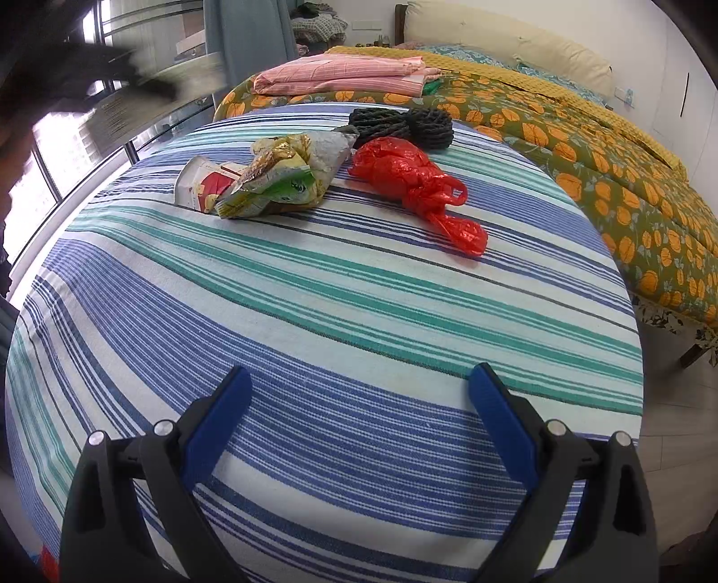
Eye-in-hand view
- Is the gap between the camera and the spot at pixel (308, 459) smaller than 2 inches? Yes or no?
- no
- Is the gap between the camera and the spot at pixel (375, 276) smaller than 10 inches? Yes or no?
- yes
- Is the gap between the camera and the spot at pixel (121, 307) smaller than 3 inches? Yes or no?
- no
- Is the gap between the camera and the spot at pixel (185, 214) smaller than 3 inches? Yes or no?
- no
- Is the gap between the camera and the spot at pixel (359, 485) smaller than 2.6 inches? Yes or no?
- no
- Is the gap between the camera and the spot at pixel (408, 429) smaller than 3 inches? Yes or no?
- no
